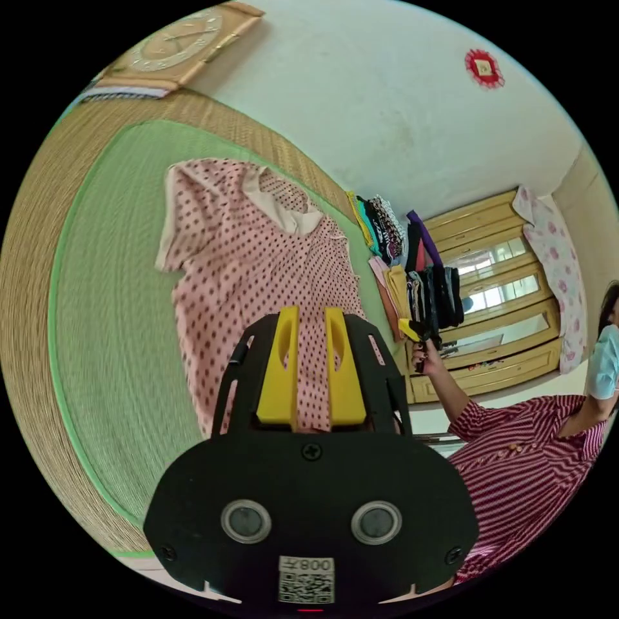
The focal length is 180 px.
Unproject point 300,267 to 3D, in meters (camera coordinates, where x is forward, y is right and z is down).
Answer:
(0.401, -0.030, -0.110)

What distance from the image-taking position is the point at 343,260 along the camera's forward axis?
60.8 centimetres

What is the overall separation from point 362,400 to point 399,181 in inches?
55.92

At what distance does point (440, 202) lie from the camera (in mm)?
1266

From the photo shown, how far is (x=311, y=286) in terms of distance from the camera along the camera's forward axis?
1.346 ft

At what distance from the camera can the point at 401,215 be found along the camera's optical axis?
138.4cm

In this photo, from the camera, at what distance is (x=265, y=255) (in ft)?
1.041

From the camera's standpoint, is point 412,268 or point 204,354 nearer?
point 204,354

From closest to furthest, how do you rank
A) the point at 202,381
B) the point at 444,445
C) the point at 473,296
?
the point at 202,381 → the point at 444,445 → the point at 473,296

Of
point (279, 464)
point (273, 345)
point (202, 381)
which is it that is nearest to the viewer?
point (279, 464)

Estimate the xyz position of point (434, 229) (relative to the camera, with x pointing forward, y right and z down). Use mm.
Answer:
(1509, 1252, -889)

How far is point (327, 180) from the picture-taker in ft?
2.519

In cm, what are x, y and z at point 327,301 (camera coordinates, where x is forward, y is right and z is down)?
(45.7, 3.6, -3.7)

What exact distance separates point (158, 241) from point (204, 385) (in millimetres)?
198

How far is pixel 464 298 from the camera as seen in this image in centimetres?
142.8

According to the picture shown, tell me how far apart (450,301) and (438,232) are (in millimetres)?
955

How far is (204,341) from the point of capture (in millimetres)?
199

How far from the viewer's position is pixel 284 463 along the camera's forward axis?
4.4 centimetres

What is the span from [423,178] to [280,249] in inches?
52.51

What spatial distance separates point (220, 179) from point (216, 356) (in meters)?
0.317

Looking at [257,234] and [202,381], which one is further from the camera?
[257,234]

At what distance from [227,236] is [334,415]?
29.5 centimetres

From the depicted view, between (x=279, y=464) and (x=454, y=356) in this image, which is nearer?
(x=279, y=464)
